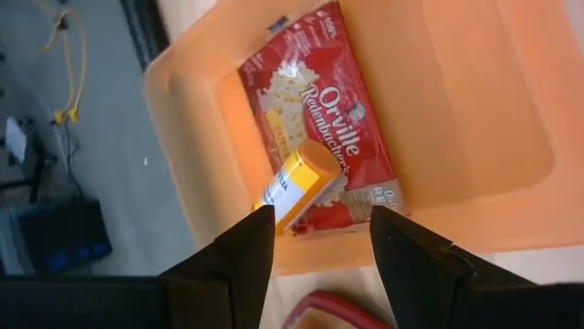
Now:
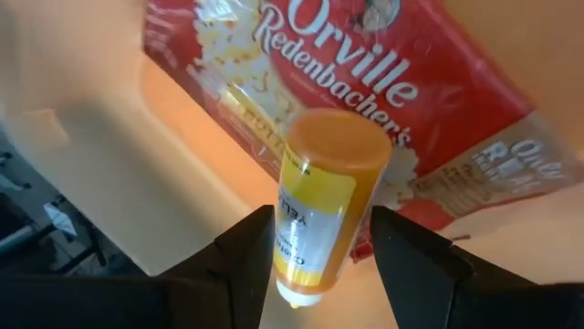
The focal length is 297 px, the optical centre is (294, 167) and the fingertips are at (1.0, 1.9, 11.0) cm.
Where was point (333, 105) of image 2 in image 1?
[321, 142]
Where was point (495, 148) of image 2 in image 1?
[378, 189]
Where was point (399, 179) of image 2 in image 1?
[336, 189]
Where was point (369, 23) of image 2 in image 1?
[351, 115]
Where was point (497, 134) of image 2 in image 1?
[381, 183]
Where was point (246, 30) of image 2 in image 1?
[298, 89]
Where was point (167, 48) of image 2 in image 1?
[251, 75]
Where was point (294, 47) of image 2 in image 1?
[316, 108]
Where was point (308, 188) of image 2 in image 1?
[296, 172]
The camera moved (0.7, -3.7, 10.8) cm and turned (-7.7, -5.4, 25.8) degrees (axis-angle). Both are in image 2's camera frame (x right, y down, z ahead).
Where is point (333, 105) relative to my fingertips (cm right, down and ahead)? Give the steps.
In image 1: (321, 142)
Lens distortion: small
With the camera's turn undone = (321, 142) rotated by (7.7, 5.4, -25.8) degrees = (326, 86)
Parallax in y = 86 - 105 = -19 px
Pixels from centre = 86 - 167 = -81 px
Depth = (focal length × move down - pixels from centre × move ahead) / parallax = (297 × (-3.7) - (-81) × 10.8) / (-19) = (-1098.9 - (-874.8)) / (-19) = -224.1 / (-19) = 11.8 cm
Right of the camera = (x - centre x) × depth / focal length = (333 - 294) × 11.8 / 297 = 1.5 cm
Down from the camera = (y - centre y) × depth / focal length = (105 - 167) × 11.8 / 297 = -2.5 cm
From the fingertips = (right, down, depth) - fingertips = (1.5, -2.5, 11.8) - (1.0, 1.9, 11.0) = (0.5, -4.4, 0.8) cm
If I closed now, would that point be between the fingertips? no
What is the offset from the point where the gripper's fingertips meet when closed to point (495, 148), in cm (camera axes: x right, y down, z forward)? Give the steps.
In image 1: (378, 189)
Lens distortion: small
With the camera's turn undone = (378, 189) rotated by (7.7, 5.4, -25.8) degrees = (401, 104)
Parallax in x = 401 - 495 = -94 px
Pixels from centre = 401 - 294 = 107 px
Depth = (focal length × move right - pixels from centre × move ahead) / parallax = (297 × 0.7 - 107 × 10.8) / (-94) = (207.9 - 1155.6) / (-94) = -947.7 / (-94) = 10.1 cm
Right of the camera = (x - centre x) × depth / focal length = (495 - 294) × 10.1 / 297 = 6.8 cm
Down from the camera = (y - centre y) × depth / focal length = (148 - 167) × 10.1 / 297 = -0.6 cm
From the fingertips = (right, down, depth) - fingertips = (6.8, -0.6, 10.1) - (1.0, 1.9, 11.0) = (5.8, -2.5, -0.9) cm
If I closed now, would that point be between the fingertips? no
